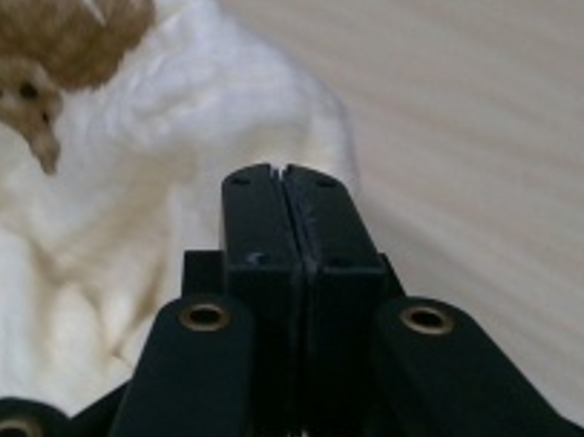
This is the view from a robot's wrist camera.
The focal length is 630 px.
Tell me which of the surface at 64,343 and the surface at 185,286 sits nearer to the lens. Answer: The surface at 185,286.
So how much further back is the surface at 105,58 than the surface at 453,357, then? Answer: Around 64 millimeters deeper.
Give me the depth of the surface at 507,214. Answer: Depth: 213 millimeters.
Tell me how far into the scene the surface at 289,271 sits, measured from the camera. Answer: Somewhere near 74 millimeters.
